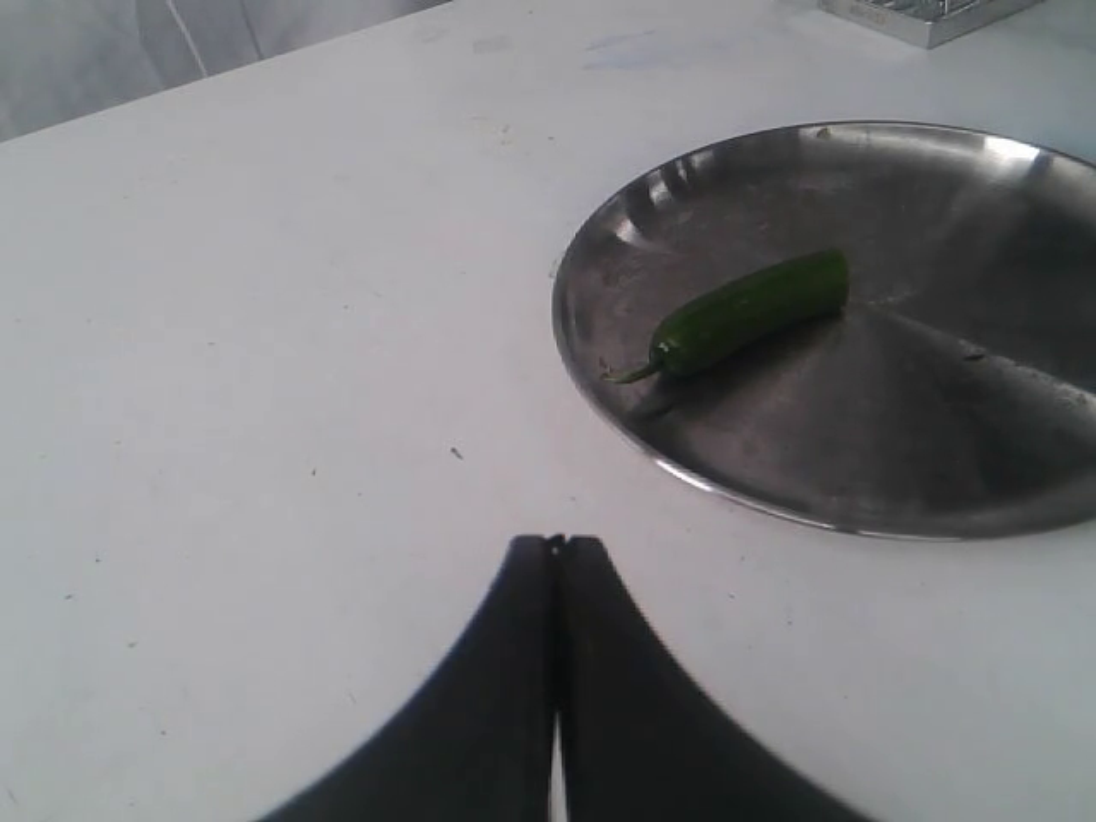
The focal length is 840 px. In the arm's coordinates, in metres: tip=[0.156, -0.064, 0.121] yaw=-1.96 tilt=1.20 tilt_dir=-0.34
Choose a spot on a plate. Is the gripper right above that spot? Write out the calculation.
Plate: pixel (718, 461)
Spot straight below the gripper: below the image
Offset right in the image ~ 0.046 m
Offset up in the image ~ 0.138 m
Image right, in the arm's axes = (cos(yaw), sin(yaw)) = (cos(-1.96), sin(-1.96)) = (-0.379, -0.925)
Image up, in the arm's axes = (-sin(yaw), cos(yaw)) = (0.925, -0.379)
Move = offset right * image right + offset up * image up = 0.046 * (-0.379, -0.925) + 0.138 * (0.925, -0.379) = (0.110, -0.095) m
New position = tip + move = (0.156, -0.064) + (0.110, -0.095) = (0.266, -0.159) m
Length of the move = sqrt(0.110**2 + (-0.095)**2) = 0.145 m
Lined up (within 0.02 m)? 0.145 >= 0.02, so no
